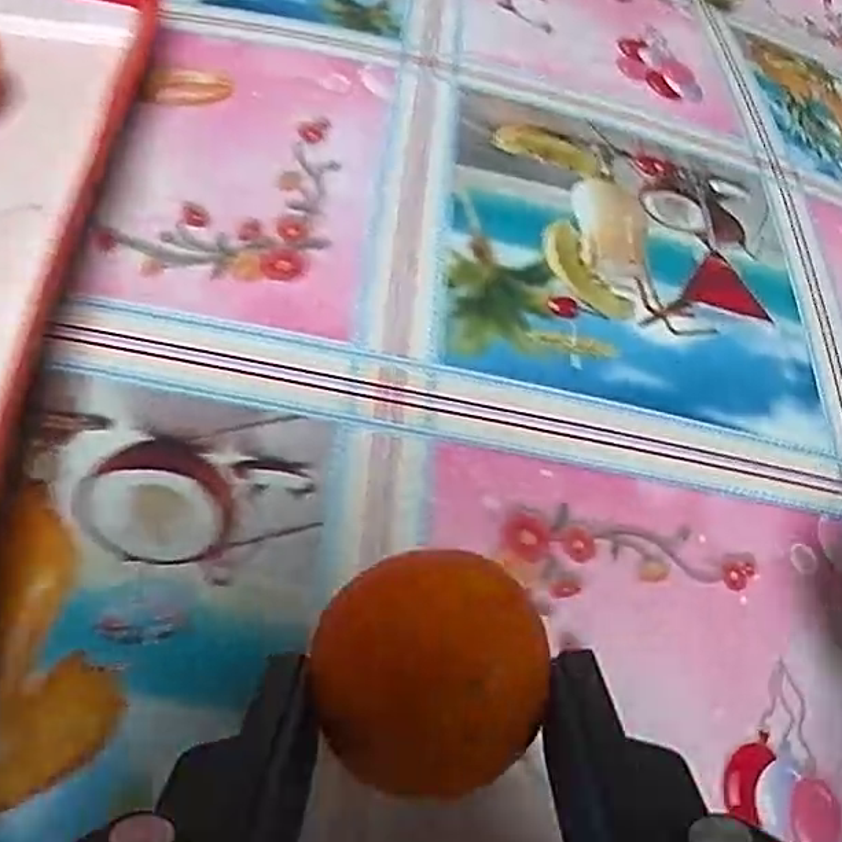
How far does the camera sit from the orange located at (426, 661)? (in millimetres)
approx. 102 millimeters

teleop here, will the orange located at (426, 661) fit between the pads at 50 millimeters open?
yes

